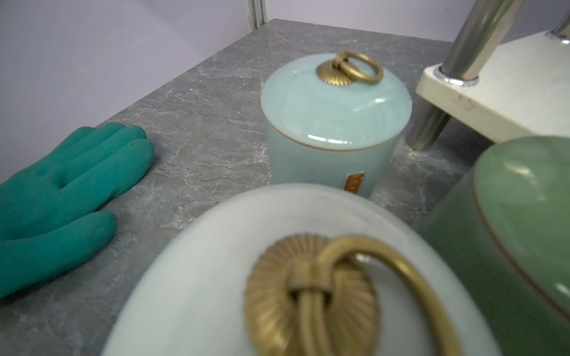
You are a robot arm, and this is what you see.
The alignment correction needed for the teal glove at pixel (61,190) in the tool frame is 178 millimeters left and 7 millimeters up.
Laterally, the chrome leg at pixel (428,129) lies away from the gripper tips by 128 millimeters right.
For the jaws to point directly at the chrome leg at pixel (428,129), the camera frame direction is up.
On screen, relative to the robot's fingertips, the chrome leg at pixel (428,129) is higher.
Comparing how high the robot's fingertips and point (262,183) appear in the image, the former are lower.
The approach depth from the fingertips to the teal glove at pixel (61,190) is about 73 millimeters.
